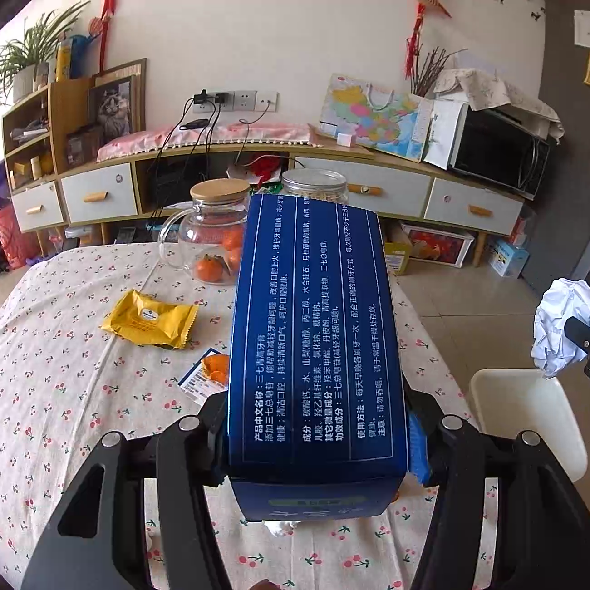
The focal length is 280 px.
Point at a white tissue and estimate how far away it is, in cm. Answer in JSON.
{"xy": [557, 300], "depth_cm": 17.2}
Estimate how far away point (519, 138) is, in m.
0.701
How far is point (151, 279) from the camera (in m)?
0.364
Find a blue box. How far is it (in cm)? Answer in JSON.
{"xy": [317, 437], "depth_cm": 7.7}
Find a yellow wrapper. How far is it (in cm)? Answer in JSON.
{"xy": [139, 318], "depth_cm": 29.7}
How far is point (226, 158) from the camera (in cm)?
85.9
